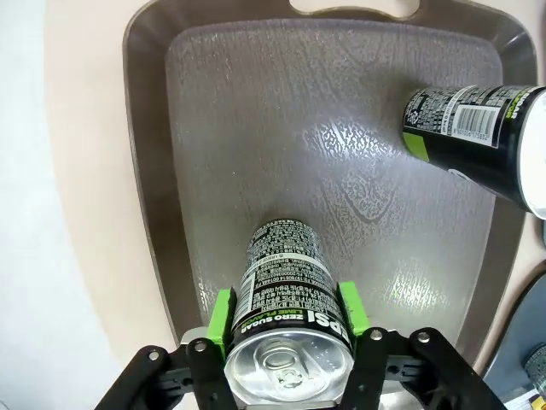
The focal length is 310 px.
The point at (153, 368) has a depth from the camera of four inches.
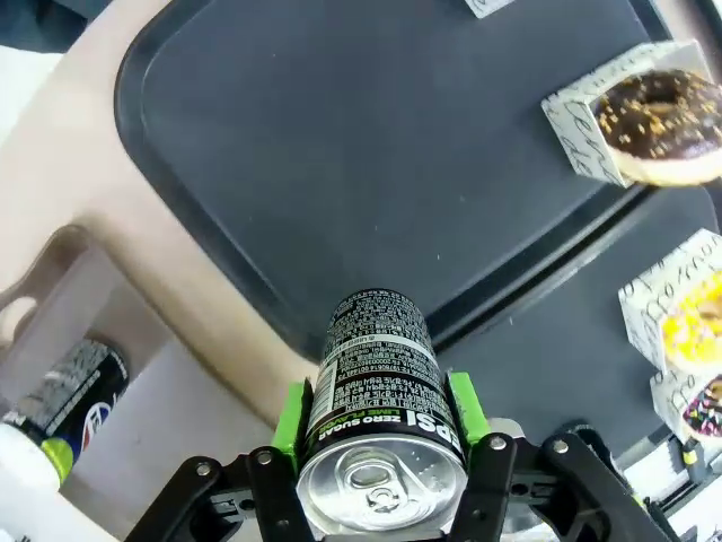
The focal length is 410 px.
The point at (37, 308) has a depth from the camera of ten inches.
